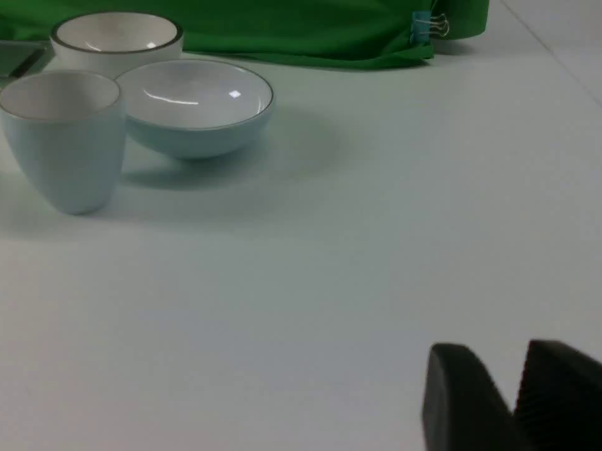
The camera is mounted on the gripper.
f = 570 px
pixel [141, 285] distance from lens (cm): 33
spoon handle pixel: spoon handle not visible
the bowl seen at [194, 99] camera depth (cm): 51
